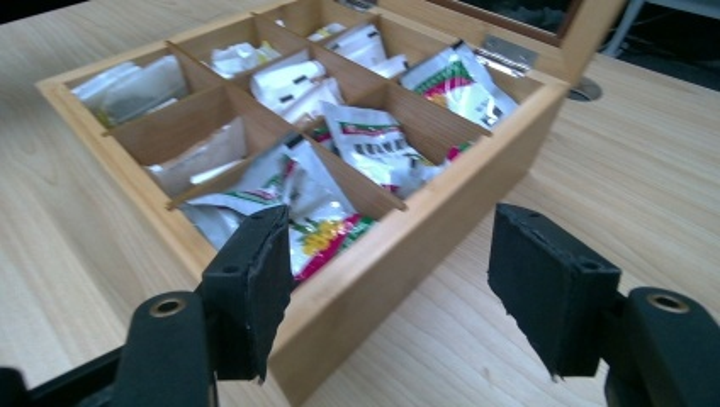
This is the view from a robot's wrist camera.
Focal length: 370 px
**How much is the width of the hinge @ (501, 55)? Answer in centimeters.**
1.9

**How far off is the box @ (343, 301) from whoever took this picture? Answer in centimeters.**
14.0

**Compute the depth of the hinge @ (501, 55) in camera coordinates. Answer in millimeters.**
246

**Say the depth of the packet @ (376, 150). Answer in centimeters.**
20.8

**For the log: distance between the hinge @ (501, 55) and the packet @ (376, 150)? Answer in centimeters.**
11.7

